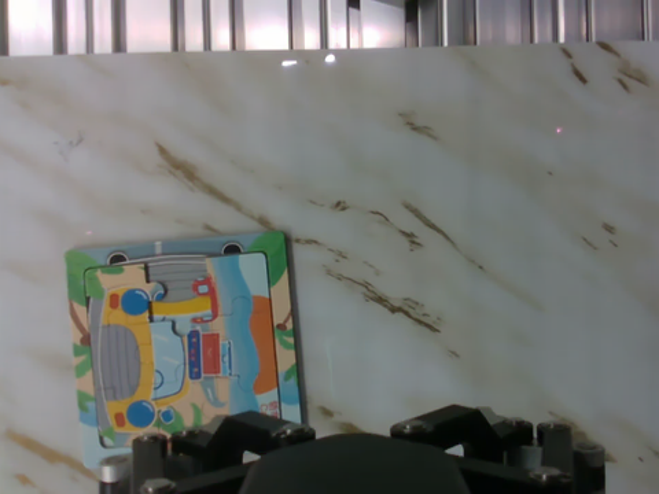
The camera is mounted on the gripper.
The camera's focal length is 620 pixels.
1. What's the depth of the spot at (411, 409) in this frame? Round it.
42cm
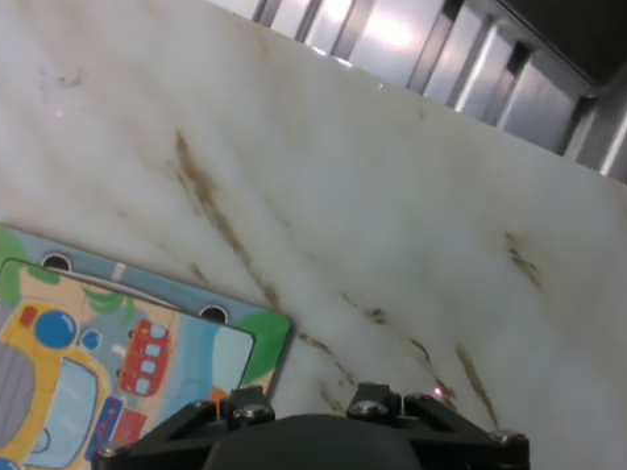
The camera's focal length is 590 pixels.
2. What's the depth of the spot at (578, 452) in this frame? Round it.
30cm
